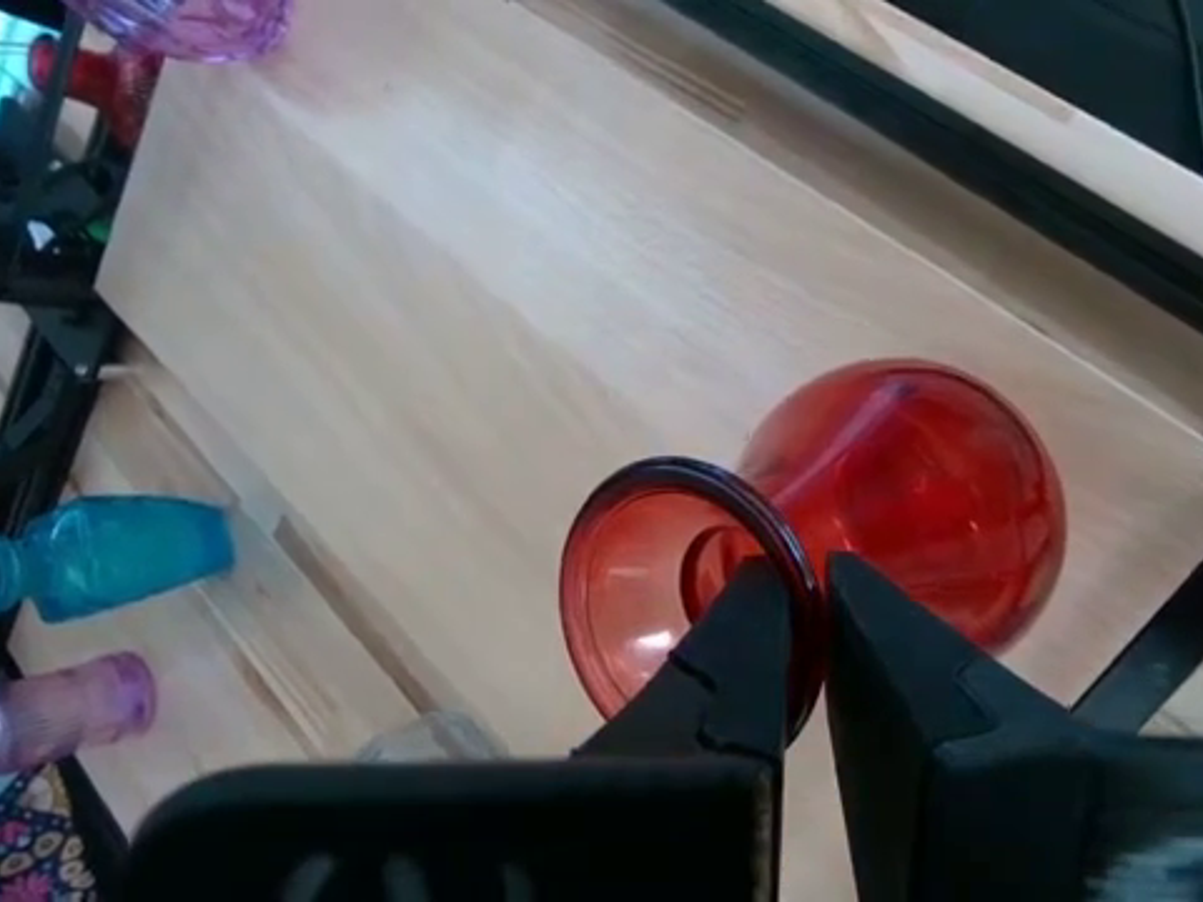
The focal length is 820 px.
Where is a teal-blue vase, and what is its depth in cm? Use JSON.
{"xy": [116, 549], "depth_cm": 48.6}
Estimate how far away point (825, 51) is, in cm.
34.5
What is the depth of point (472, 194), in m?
0.257
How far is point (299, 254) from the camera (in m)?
0.295
